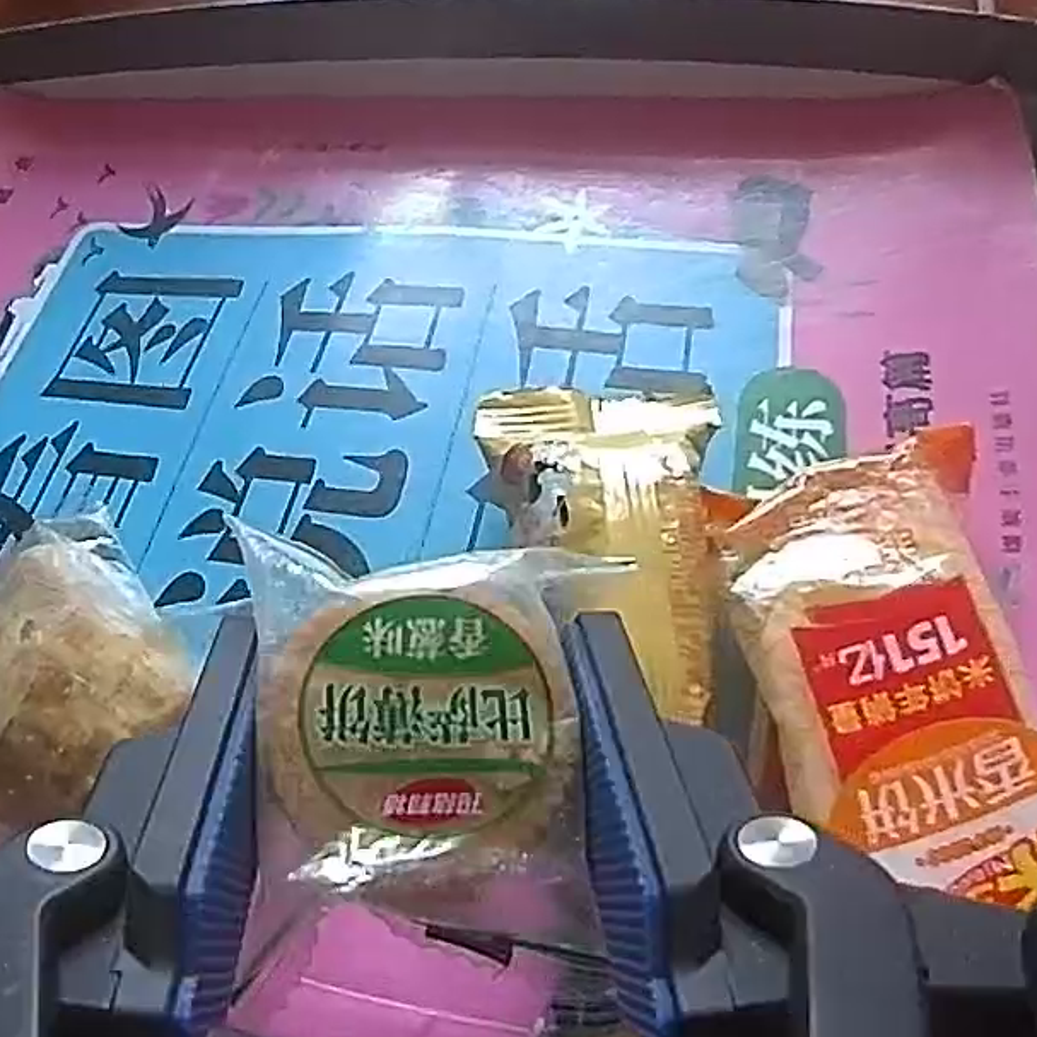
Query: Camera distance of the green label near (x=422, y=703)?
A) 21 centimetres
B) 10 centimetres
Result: B
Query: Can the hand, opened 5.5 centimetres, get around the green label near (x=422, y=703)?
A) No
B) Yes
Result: B
